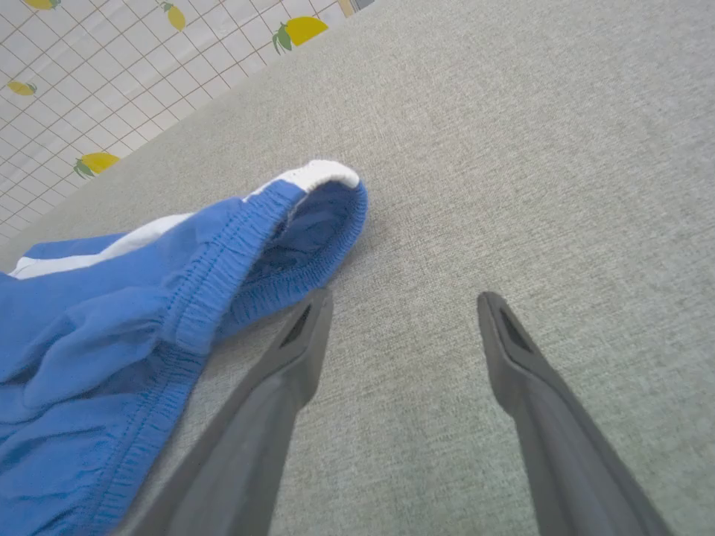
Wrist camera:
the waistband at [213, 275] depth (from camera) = 13cm.
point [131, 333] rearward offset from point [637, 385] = 6cm.
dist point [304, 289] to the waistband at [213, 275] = 4cm.
